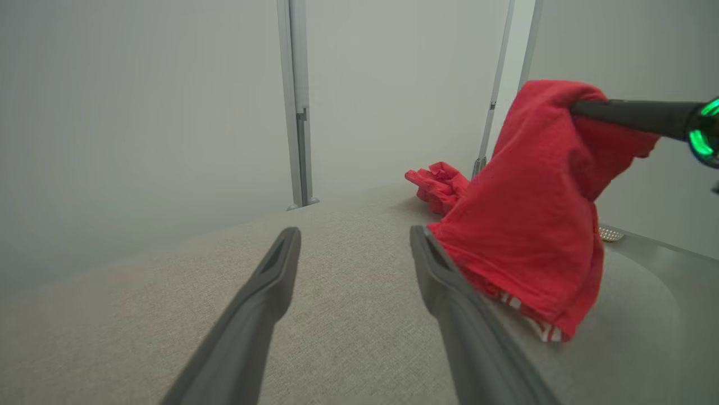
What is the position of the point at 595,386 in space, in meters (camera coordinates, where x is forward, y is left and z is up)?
(0.205, -0.184, -0.133)

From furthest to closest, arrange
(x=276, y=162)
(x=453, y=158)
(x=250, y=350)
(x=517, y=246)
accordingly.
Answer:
(x=453, y=158) > (x=276, y=162) > (x=517, y=246) > (x=250, y=350)

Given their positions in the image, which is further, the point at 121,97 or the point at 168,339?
the point at 121,97

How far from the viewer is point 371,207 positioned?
459 millimetres

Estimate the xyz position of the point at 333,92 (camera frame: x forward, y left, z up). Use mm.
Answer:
(758, 72, 340)

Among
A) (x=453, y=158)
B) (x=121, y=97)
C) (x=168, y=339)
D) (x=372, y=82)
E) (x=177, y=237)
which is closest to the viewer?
(x=168, y=339)

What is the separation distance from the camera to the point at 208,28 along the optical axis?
529mm

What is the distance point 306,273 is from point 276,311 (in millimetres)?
217

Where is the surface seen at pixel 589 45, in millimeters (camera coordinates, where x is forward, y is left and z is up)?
(863, -757, 559)

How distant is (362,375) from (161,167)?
1.888 ft

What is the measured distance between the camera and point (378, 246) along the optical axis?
13.41 inches

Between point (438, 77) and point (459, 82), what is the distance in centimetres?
12.7

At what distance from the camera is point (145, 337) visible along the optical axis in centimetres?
21.3

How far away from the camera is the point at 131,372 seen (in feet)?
0.609

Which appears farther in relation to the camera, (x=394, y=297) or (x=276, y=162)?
(x=276, y=162)

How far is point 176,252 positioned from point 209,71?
416 millimetres

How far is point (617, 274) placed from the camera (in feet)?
1.084

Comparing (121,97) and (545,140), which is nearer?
(545,140)

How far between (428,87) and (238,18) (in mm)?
652

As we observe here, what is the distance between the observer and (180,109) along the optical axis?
0.539 meters

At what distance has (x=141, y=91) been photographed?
0.489 metres

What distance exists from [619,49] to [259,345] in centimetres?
123.7

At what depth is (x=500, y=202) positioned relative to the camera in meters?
0.247
